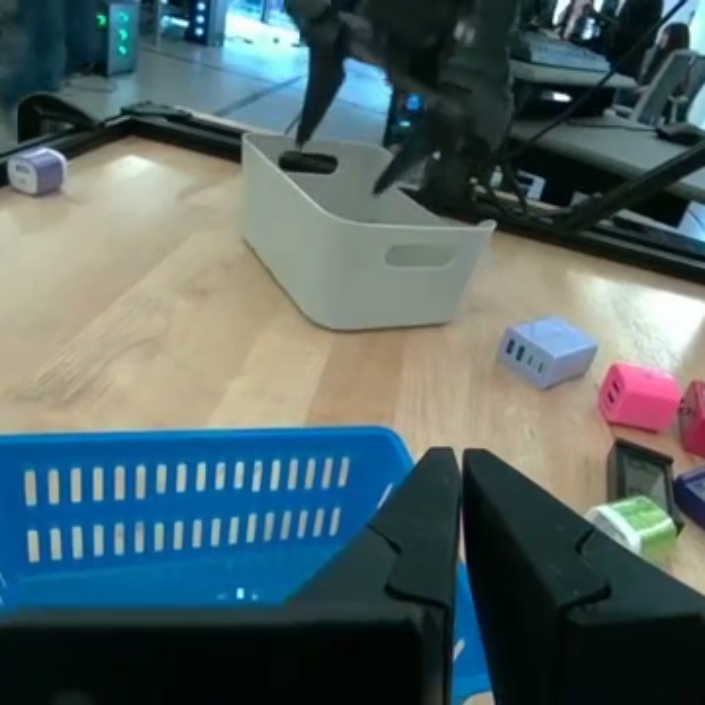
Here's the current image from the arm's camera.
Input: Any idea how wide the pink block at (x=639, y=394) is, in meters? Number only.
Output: 0.047
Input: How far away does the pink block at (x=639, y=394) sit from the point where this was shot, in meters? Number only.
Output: 0.407
